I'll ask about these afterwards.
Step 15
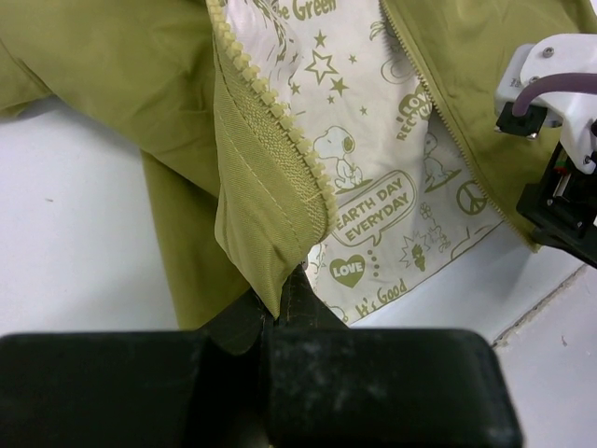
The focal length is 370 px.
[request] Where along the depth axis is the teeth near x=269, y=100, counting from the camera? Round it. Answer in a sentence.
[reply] The depth of the teeth near x=269, y=100 is 3 inches.
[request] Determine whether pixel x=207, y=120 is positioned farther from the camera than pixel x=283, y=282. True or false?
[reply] true
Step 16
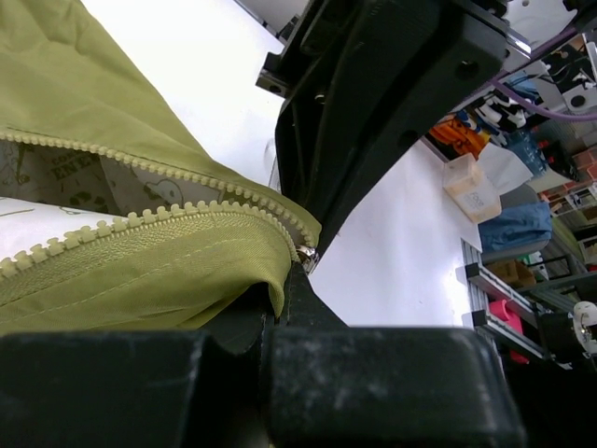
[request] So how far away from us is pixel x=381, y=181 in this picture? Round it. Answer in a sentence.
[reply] Pixel x=381, y=181 is at a depth of 27 inches.
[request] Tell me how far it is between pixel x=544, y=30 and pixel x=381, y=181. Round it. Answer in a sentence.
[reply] Between pixel x=544, y=30 and pixel x=381, y=181, the distance is 13 inches.
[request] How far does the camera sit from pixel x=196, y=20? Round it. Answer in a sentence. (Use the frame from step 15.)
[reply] From where the picture was taken, pixel x=196, y=20 is about 10 inches away.
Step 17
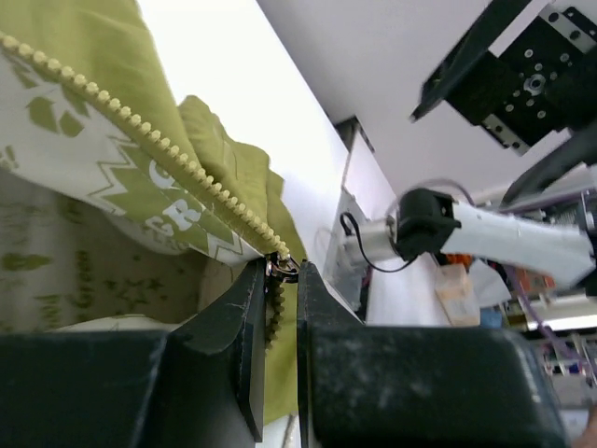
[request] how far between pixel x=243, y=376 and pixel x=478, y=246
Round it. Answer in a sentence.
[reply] The direct distance between pixel x=243, y=376 and pixel x=478, y=246 works out to 19 inches.
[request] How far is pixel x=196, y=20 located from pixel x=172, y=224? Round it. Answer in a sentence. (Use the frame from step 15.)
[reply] A straight line from pixel x=196, y=20 to pixel x=172, y=224 would be 5 inches long.
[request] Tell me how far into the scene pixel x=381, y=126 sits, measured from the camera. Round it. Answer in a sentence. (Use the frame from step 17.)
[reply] Along the camera's viewing axis, pixel x=381, y=126 is 30 inches out.
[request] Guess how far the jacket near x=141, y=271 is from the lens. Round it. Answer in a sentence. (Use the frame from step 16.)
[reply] The jacket near x=141, y=271 lies at roughly 4 inches from the camera.
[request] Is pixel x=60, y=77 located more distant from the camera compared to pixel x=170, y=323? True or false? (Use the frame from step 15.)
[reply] false
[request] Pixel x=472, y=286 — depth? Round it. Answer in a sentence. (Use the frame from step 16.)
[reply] The depth of pixel x=472, y=286 is 31 inches.
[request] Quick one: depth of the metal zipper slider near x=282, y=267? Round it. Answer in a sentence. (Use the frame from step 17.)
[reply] Relative to the camera, the metal zipper slider near x=282, y=267 sits at a depth of 5 inches.
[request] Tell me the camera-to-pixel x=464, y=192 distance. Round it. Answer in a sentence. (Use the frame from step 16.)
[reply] Pixel x=464, y=192 is at a depth of 33 inches.
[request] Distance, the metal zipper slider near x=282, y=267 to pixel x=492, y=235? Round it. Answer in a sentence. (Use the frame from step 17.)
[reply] Measured point to point, the metal zipper slider near x=282, y=267 and pixel x=492, y=235 are 17 inches apart.
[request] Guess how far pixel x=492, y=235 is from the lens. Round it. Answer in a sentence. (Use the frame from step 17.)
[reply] The estimated depth of pixel x=492, y=235 from the camera is 19 inches.
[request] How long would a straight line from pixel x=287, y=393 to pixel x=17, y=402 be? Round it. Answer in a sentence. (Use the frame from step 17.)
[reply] Between pixel x=287, y=393 and pixel x=17, y=402, the distance is 12 inches.
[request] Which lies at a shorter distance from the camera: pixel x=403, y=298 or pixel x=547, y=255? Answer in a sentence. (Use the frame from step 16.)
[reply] Of the two, pixel x=403, y=298 and pixel x=547, y=255, the one nearest the camera is pixel x=403, y=298.
